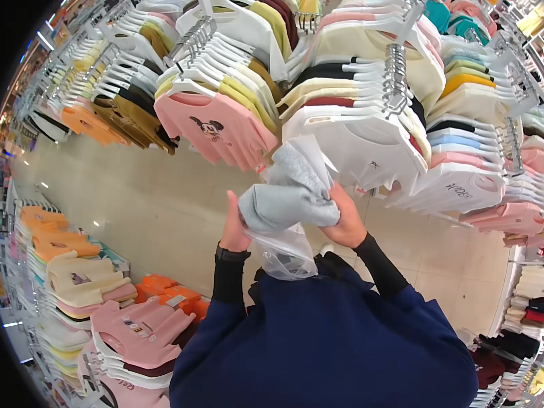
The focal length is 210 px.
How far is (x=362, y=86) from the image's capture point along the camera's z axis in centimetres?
44.4

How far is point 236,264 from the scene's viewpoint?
15.87 inches

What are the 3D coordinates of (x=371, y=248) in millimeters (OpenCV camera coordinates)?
(189, 86, 363)

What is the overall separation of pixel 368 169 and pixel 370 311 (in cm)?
53.4

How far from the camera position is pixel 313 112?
504 mm

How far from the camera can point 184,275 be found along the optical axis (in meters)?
1.815

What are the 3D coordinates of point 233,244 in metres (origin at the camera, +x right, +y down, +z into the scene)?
(-0.073, 0.075, 0.385)

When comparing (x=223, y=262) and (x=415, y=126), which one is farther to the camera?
(x=415, y=126)

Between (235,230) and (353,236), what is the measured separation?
20.6 cm

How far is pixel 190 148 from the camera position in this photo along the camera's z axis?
5.600 feet

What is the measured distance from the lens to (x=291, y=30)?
0.548 metres

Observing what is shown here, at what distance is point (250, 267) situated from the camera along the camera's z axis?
0.751 metres

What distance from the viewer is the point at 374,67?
435mm

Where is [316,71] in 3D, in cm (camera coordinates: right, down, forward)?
(11.6, -39.5, 51.9)

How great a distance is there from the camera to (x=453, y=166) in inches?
17.36

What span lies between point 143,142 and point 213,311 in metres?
1.167

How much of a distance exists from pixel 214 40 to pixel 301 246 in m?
0.676

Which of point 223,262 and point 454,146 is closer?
point 223,262

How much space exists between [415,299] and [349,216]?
0.805 feet

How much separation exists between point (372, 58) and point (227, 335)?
0.777m
